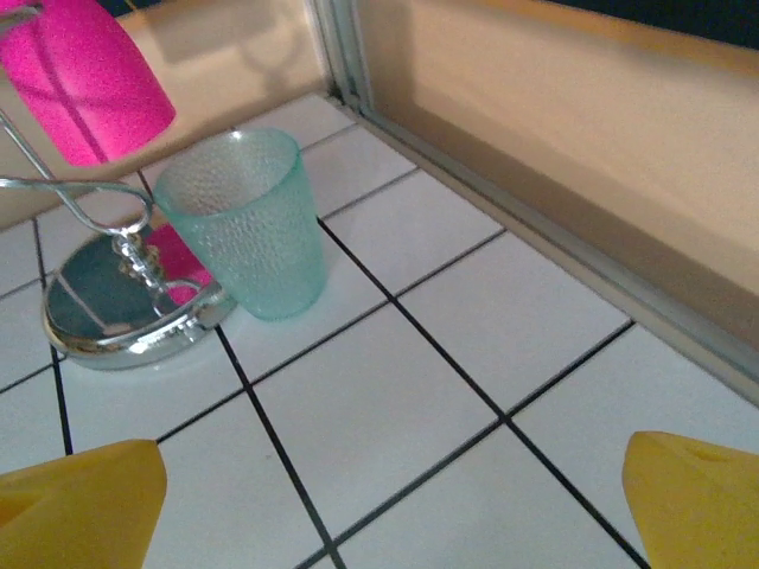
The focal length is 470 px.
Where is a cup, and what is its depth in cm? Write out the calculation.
Location: (233, 195)
Edge pixels: (215, 136), (269, 318)
Span in the image = √((269 − 215)² + (318 − 136)²) = 190 px
Real span ≈ 11.1 cm
Distance = focal length × real span ÷ span in the image = 470 × 11.1 ÷ 190 = 27.5 cm
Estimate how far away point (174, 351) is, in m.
0.292
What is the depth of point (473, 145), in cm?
42.0
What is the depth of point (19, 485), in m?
0.073
